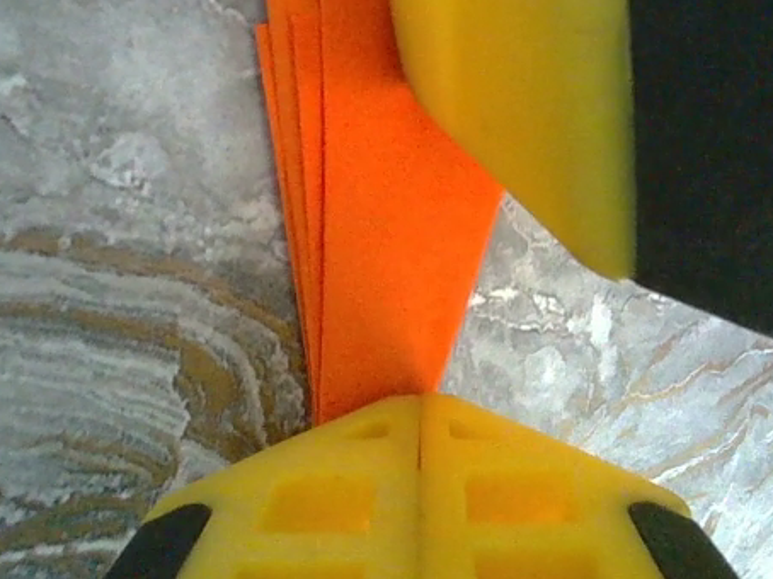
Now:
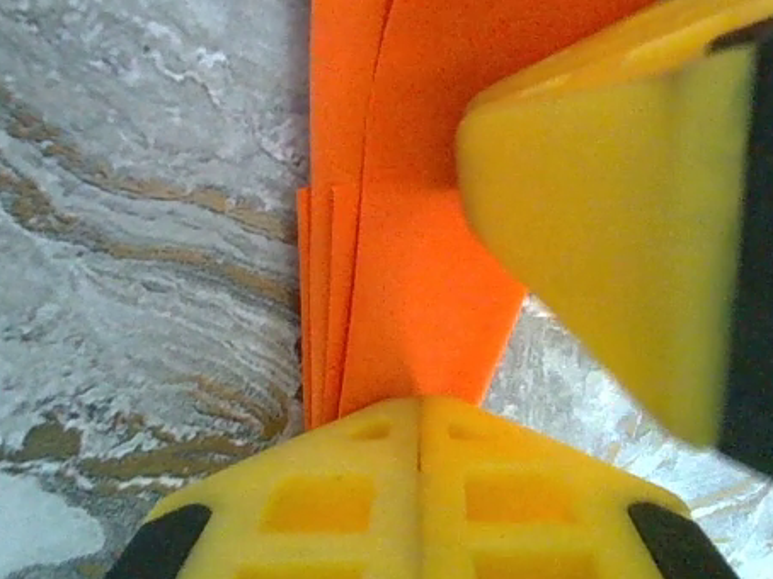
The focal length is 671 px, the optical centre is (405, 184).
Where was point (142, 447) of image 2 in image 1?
[5, 520]
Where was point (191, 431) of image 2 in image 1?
[63, 494]
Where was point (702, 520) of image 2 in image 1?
[677, 482]
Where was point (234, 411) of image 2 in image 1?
[112, 464]
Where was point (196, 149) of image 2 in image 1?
[8, 188]
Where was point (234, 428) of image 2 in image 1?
[115, 481]
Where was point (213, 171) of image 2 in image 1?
[36, 210]
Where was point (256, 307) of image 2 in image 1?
[117, 350]
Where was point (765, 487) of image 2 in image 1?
[739, 436]
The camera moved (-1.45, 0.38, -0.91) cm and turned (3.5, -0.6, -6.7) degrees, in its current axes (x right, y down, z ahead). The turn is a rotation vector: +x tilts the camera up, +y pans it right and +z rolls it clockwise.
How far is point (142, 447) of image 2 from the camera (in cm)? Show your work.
Match in image 1: (5, 520)
Lens distortion: small
With the camera's turn undone = (5, 520) rotated by (-3.5, 0.6, 6.7) degrees = (-37, 520)
Disparity in x = -37 - 142 = -179 px
Pixels from centre = -37 - 405 = -442 px
Depth = (focal length · move right - pixels from centre · move ahead) / disparity = (671 · (-1.45) - (-442) · (-0.91)) / (-179) = (-972.95 - 402.22) / (-179) = -1375.17 / (-179) = 7.7 cm
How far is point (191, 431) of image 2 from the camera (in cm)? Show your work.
Match in image 1: (63, 494)
Lens distortion: small
With the camera's turn undone = (63, 494) rotated by (-3.5, 0.6, 6.7) degrees = (25, 500)
Disparity in x = 25 - 191 = -166 px
Pixels from centre = 25 - 405 = -380 px
Depth = (focal length · move right - pixels from centre · move ahead) / disparity = (671 · (-1.45) - (-380) · (-0.91)) / (-166) = (-972.95 - 345.8) / (-166) = -1318.75 / (-166) = 7.9 cm
